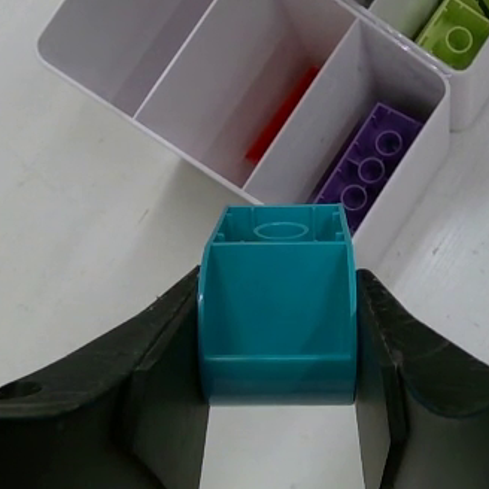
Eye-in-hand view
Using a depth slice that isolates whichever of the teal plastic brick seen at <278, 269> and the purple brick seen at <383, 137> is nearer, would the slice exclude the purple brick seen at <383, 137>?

yes

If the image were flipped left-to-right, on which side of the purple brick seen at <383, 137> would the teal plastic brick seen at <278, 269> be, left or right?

right

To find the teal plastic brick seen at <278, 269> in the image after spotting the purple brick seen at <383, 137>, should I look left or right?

left

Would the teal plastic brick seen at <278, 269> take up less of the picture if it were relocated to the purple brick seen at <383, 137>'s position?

yes

